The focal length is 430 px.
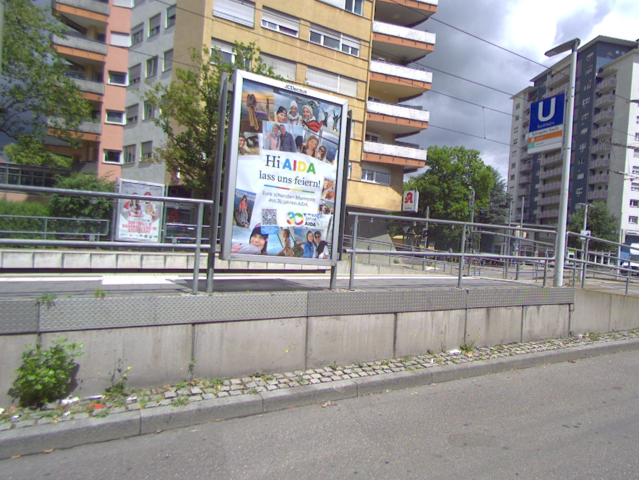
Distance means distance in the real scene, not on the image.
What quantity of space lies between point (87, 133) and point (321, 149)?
3266 cm

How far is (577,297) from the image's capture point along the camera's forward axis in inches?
275

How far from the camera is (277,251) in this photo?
460 cm

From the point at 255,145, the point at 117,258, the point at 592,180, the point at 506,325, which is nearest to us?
the point at 255,145

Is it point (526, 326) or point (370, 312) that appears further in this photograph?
point (526, 326)

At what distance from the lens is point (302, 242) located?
4.78 meters

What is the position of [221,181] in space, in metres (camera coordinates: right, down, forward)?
(-0.99, -0.57, 4.44)

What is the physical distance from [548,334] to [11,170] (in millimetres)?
54566

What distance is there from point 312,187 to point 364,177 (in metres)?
26.4

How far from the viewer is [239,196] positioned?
442cm

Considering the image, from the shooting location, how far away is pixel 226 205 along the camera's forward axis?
14.3 ft

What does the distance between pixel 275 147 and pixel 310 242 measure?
1072 millimetres

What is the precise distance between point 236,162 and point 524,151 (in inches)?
223

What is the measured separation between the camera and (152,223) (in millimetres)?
14428

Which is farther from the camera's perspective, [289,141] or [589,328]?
[589,328]

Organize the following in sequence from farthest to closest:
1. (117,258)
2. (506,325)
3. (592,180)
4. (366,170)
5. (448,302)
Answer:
1. (592,180)
2. (366,170)
3. (117,258)
4. (506,325)
5. (448,302)

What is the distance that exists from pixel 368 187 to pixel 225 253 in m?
27.0

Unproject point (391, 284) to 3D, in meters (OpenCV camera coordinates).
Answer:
(0.99, 0.59, 5.78)

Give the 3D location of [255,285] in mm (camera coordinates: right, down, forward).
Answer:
(-744, 520, 5105)

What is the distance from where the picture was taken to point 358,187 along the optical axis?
99.9 feet

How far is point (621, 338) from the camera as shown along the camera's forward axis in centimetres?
663

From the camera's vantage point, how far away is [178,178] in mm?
26897

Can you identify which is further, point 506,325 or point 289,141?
point 506,325
